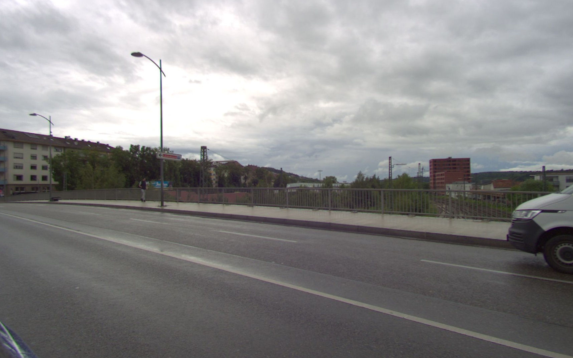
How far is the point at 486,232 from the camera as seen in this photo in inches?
348

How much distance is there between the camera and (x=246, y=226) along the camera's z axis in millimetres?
11465

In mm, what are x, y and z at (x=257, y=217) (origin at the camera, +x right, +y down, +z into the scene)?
(-1191, 1500, 13413)

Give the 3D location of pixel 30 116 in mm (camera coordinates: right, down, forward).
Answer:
(-25455, -6081, 32146)

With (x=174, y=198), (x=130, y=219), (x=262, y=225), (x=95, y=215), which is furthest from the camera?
(x=174, y=198)

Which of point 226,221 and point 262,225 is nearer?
point 262,225

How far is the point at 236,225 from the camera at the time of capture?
11880 millimetres

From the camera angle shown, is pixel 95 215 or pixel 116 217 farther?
pixel 95 215

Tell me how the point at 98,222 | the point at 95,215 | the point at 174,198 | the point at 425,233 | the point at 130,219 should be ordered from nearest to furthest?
the point at 425,233 → the point at 98,222 → the point at 130,219 → the point at 95,215 → the point at 174,198

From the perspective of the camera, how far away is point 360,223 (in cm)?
1090

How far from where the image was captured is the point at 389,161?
6022cm

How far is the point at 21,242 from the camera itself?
808 cm

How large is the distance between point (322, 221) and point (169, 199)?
1527 centimetres

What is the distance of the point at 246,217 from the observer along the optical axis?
13769 millimetres

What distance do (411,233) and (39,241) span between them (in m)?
9.83

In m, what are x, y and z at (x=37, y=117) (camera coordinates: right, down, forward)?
(-25.17, -6.04, 32.66)

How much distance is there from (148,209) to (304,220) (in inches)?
444

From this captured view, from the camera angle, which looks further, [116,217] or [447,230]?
[116,217]

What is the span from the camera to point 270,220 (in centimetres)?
1291

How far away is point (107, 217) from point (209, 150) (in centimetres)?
1810

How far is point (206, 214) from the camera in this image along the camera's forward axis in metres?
15.5

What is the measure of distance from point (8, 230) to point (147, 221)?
4.32 meters

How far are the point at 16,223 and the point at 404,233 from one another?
13781 mm
